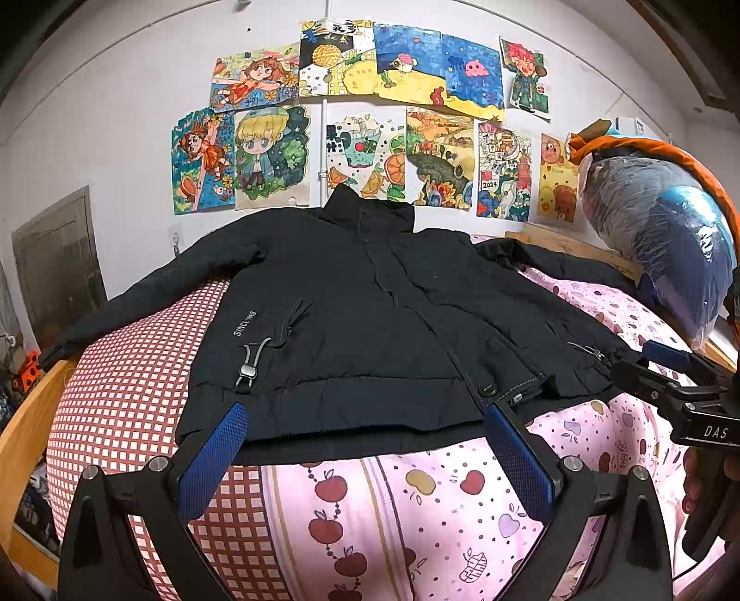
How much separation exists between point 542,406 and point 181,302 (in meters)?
0.419

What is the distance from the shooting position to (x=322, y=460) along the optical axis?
5.56 inches

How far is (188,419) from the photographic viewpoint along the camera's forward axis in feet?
0.492

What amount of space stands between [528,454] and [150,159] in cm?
117.6

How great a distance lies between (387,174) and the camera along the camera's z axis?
2.751 ft

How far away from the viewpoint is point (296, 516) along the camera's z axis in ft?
0.366

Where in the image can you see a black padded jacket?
(360,304)

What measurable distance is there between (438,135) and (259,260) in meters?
0.773

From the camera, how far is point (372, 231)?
641 mm

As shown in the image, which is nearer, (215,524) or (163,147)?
(215,524)

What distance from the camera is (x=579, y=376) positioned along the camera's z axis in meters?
0.223

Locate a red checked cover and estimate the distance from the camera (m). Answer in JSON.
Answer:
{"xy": [130, 397], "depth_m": 0.169}

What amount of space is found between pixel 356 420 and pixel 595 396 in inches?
9.33

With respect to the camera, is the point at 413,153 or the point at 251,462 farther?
the point at 413,153

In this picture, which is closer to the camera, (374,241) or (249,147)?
(374,241)

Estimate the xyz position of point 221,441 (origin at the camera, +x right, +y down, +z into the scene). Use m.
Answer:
(-0.050, 0.042, 0.084)

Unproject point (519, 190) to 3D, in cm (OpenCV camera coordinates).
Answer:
(59.7, -50.7, 90.2)

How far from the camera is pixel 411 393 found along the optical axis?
0.185m

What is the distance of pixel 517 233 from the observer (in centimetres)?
92.5
